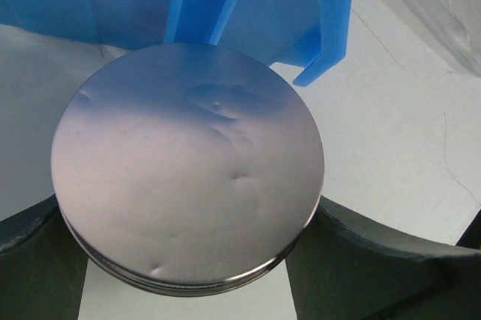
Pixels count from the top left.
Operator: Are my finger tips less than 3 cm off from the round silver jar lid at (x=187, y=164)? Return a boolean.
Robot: False
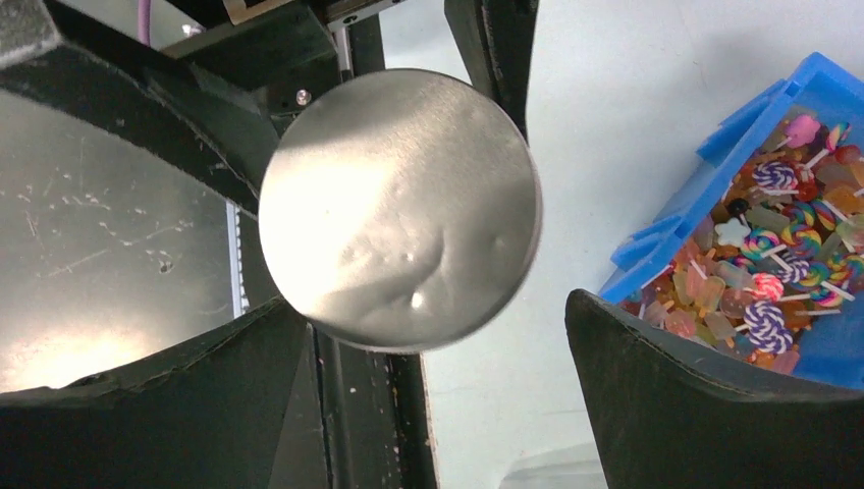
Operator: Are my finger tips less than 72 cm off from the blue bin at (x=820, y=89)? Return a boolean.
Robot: True
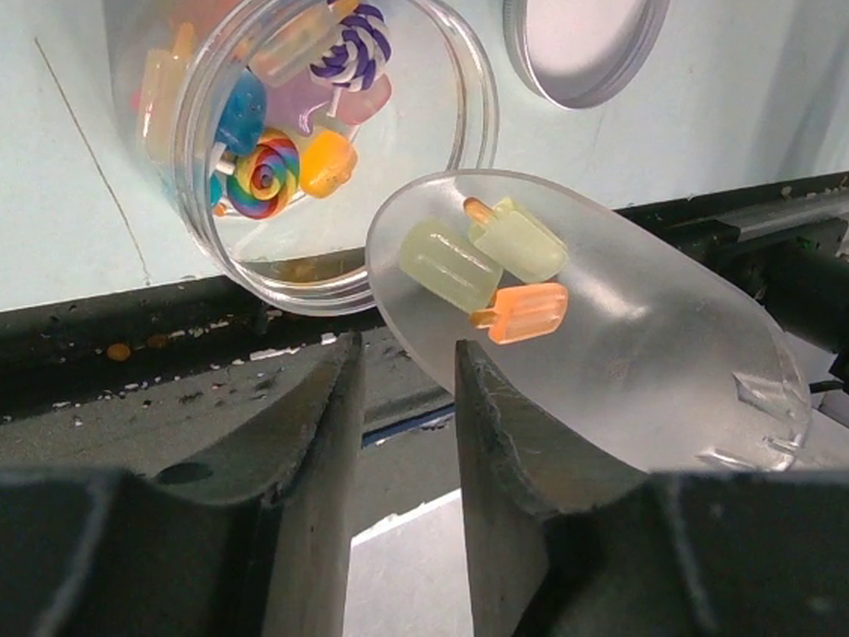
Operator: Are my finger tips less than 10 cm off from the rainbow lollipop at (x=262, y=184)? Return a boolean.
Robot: True
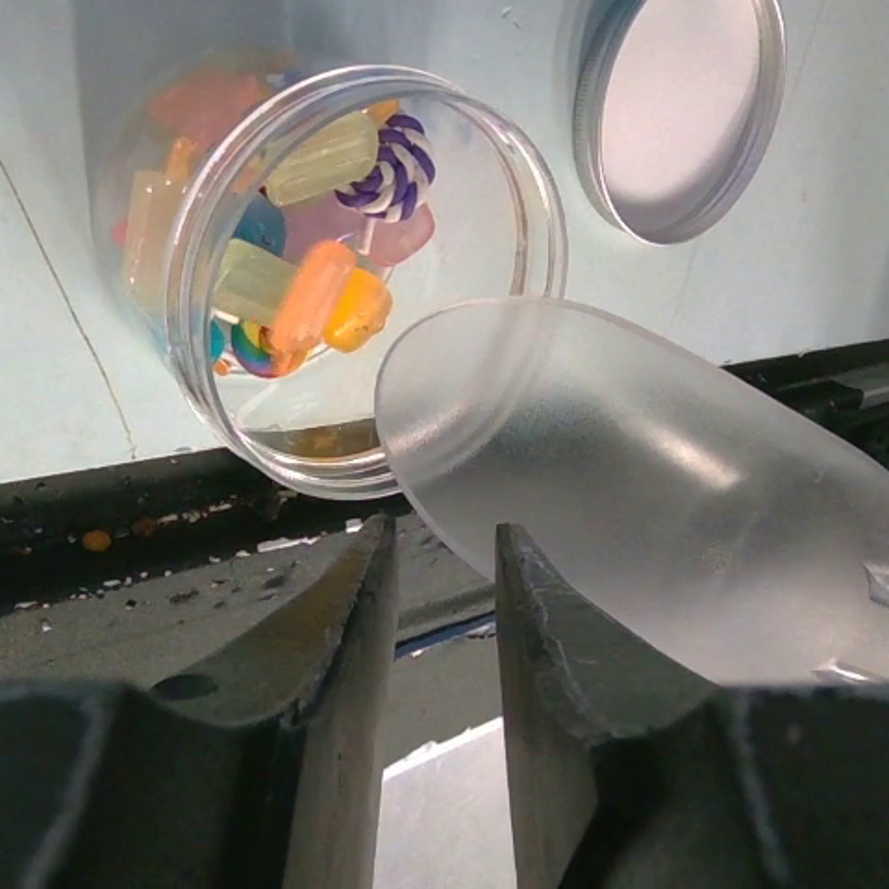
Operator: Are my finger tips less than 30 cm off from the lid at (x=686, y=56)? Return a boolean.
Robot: True
